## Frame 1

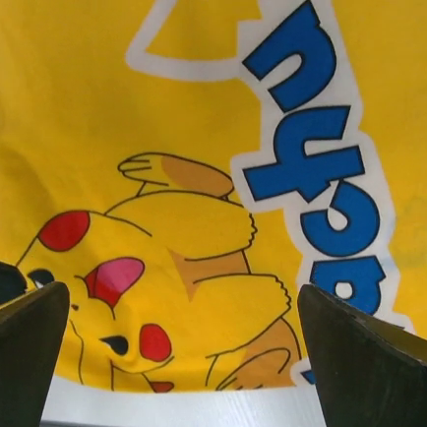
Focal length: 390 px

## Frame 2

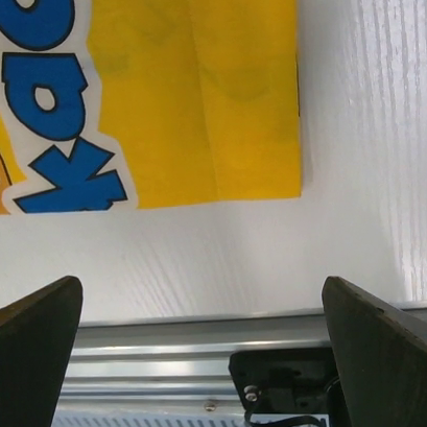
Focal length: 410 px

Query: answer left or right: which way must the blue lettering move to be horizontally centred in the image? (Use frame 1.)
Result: left
